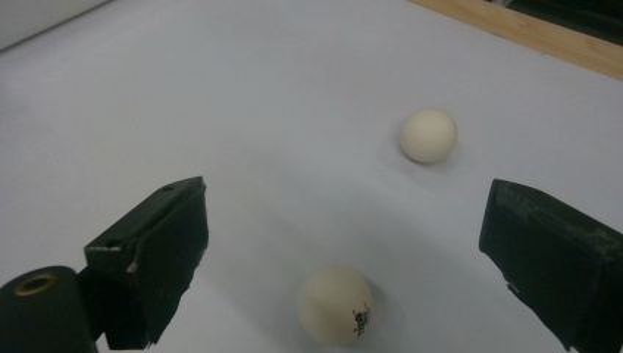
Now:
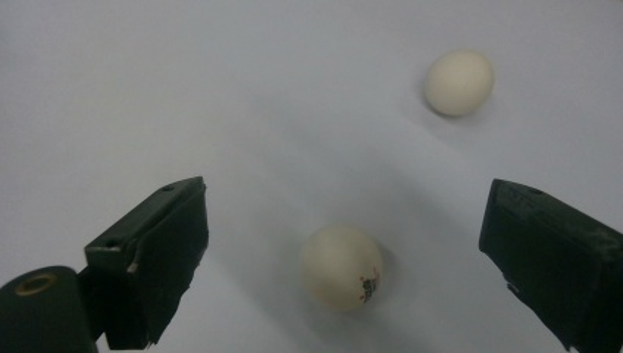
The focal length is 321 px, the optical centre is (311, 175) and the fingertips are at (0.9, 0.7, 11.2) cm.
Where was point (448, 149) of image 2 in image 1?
[426, 191]
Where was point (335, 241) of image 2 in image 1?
[328, 279]
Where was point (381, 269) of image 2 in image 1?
[371, 305]
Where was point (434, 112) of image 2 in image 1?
[411, 160]
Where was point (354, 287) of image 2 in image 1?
[348, 319]
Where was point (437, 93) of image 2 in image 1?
[411, 144]
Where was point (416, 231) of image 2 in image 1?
[403, 268]
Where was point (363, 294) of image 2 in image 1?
[356, 327]
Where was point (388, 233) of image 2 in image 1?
[377, 270]
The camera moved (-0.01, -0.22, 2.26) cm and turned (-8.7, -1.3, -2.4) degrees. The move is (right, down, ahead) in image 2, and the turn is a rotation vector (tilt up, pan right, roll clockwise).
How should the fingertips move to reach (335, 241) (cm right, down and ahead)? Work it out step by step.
Match in image 1: (328, 279)
Lens distortion: small
Corrected for the turn = (328, 279) rotated by (8.7, 1.3, 2.4) degrees = (331, 228)
Parallax in y = 228 - 241 = -13 px
Pixels from centre = 228 - 175 = 53 px
Depth = (focal length * move down - pixels from centre * move ahead) / parallax = (321 * (-0.22) - 53 * 2.26) / (-13) = (-70.62 - 119.78) / (-13) = -190.4 / (-13) = 14.6 cm
Right of the camera = (x - centre x) * depth / focal length = (335 - 311) * 14.6 / 321 = 1.1 cm
Down from the camera = (y - centre y) * depth / focal length = (241 - 175) * 14.6 / 321 = 3.0 cm
From the fingertips = (right, down, depth) - fingertips = (1.1, 3.0, 14.6) - (0.9, 0.7, 11.2) = (0.2, 2.3, 3.4) cm
Would closing now pinch that exact spot? no
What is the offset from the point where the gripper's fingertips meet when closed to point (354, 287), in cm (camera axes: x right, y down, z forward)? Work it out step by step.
Match in image 1: (348, 319)
Lens distortion: small
Corrected for the turn = (348, 319) rotated by (8.7, 1.3, 2.4) degrees = (348, 266)
Parallax in y = 266 - 287 = -21 px
Pixels from centre = 266 - 175 = 91 px
Depth = (focal length * move down - pixels from centre * move ahead) / parallax = (321 * (-0.22) - 91 * 2.26) / (-21) = (-70.62 - 205.66) / (-21) = -276.28 / (-21) = 13.2 cm
Right of the camera = (x - centre x) * depth / focal length = (354 - 311) * 13.2 / 321 = 1.8 cm
Down from the camera = (y - centre y) * depth / focal length = (287 - 175) * 13.2 / 321 = 4.6 cm
From the fingertips = (right, down, depth) - fingertips = (1.8, 4.6, 13.2) - (0.9, 0.7, 11.2) = (0.9, 3.9, 2.0) cm
Would closing now pinch that exact spot? no
